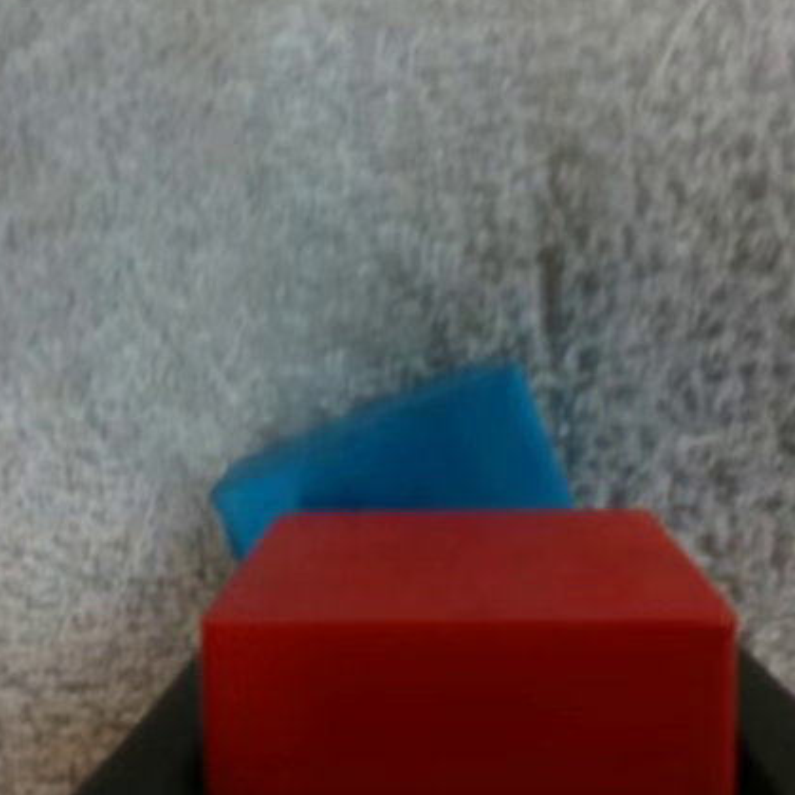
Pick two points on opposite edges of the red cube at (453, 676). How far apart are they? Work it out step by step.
Physical size ≈ 3.8 cm
Edge pixels: (203, 676), (735, 676)
Size in pixels = 735 - 203 = 532 px
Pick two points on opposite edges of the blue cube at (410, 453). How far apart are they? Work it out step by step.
Physical size ≈ 3.8 cm
Edge pixels: (220, 485), (545, 432)
Size in pixels = sqrt((545 - 220)^2 + (485 - 432)^2) = 329 px
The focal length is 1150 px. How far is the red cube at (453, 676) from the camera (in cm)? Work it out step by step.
Distance = focal length * physical size / size in pixels = 1150 * 3.8 / 532 = 8.2 cm
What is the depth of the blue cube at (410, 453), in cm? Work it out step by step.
Distance = focal length * physical size / size in pixels = 1150 * 3.8 / 329 = 13.3 cm
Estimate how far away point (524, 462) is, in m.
0.131
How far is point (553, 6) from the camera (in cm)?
16.4
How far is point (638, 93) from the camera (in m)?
0.165
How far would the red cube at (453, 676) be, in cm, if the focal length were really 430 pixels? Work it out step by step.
Distance = focal length * physical size / size in pixels = 430 * 3.8 / 532 = 3.1 cm
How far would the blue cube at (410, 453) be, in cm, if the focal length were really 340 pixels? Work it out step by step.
Distance = focal length * physical size / size in pixels = 340 * 3.8 / 329 = 3.9 cm
